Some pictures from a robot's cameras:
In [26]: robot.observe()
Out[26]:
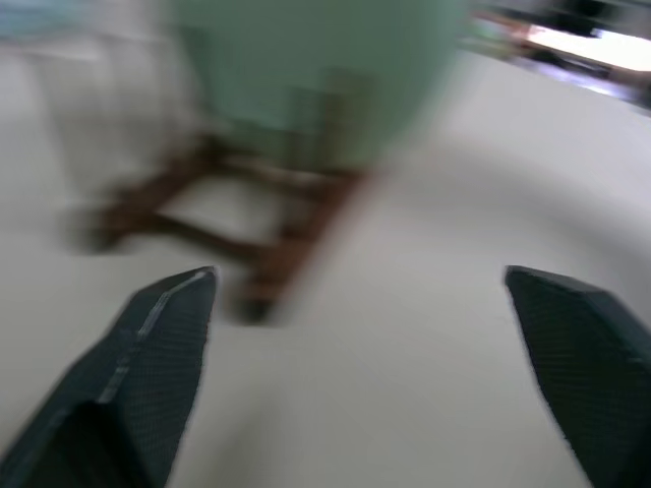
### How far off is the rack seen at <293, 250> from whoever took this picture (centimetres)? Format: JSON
{"answer_cm": 21.2}

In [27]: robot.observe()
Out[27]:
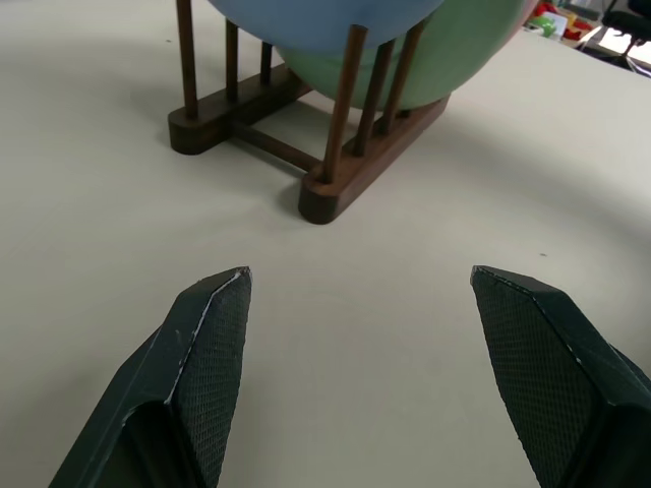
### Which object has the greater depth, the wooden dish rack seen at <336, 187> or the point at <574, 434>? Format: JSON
{"answer": "wooden dish rack seen at <336, 187>"}

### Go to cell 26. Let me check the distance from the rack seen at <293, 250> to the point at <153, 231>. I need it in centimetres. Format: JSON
{"answer_cm": 8.9}

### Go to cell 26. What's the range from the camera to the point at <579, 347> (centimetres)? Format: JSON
{"answer_cm": 7.3}

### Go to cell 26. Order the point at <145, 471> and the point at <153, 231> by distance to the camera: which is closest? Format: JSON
{"answer": "point at <145, 471>"}

